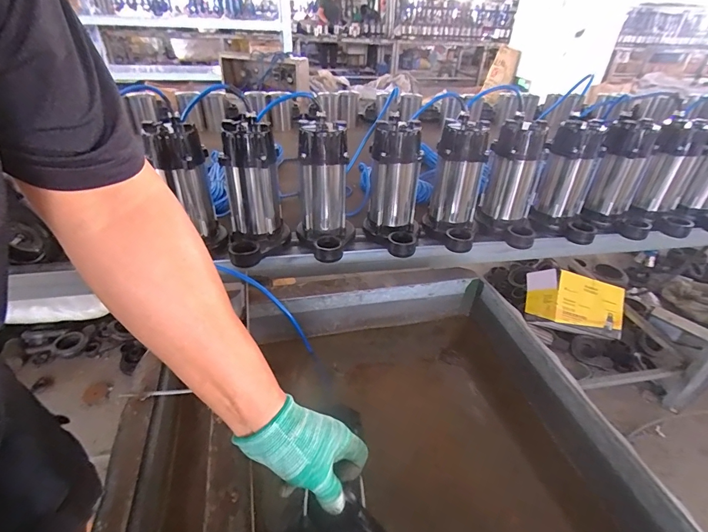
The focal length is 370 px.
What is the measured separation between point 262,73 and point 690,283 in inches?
105.54

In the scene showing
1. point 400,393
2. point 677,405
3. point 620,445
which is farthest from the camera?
point 677,405

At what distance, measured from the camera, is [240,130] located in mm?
622

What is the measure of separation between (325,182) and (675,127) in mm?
735

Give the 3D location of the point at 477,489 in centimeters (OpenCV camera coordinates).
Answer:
(19.0, 34.4, 56.9)

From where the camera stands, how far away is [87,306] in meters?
1.49

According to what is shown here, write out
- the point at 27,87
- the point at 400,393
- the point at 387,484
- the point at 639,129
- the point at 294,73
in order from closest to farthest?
1. the point at 27,87
2. the point at 387,484
3. the point at 400,393
4. the point at 639,129
5. the point at 294,73

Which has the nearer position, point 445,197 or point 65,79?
point 65,79

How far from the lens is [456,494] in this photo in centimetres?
56.5

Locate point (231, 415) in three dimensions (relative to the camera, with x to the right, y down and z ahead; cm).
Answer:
(-11.8, 14.4, 35.4)

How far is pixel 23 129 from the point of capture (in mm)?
233

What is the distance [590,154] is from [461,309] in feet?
1.38

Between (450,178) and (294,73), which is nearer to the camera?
(450,178)

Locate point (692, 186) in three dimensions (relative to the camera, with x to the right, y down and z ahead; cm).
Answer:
(77.9, -18.2, 84.9)

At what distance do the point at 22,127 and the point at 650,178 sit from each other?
3.577ft

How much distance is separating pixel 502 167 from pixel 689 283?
167.9cm

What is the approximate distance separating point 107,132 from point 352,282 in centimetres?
46.8

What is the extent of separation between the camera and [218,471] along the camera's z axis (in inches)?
15.44

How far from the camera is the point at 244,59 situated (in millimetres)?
2420

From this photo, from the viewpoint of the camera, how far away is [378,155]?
70.7 cm

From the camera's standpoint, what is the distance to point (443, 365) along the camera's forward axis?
0.70m

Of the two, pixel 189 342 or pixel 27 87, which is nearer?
pixel 27 87

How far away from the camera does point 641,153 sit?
0.76 metres
